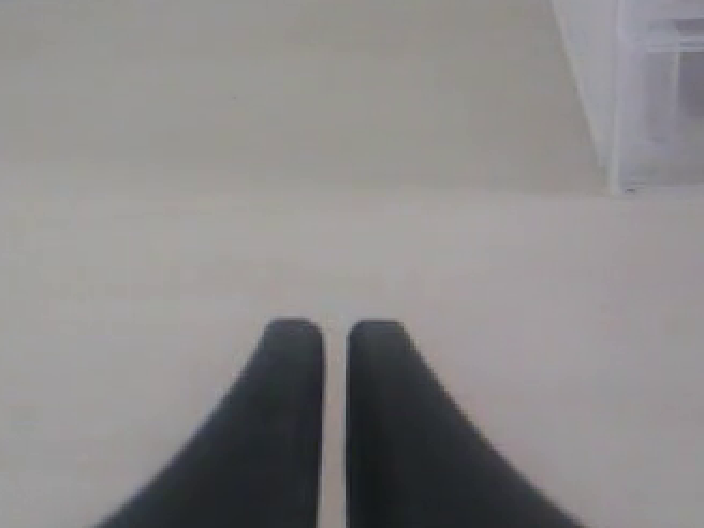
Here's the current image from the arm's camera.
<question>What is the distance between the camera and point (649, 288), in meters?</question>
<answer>0.416</answer>
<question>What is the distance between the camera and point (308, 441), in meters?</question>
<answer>0.092</answer>
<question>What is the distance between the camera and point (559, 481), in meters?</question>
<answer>0.347</answer>
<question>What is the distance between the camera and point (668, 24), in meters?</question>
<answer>0.432</answer>
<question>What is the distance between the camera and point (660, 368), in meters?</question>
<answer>0.382</answer>
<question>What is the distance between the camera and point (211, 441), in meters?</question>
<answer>0.092</answer>
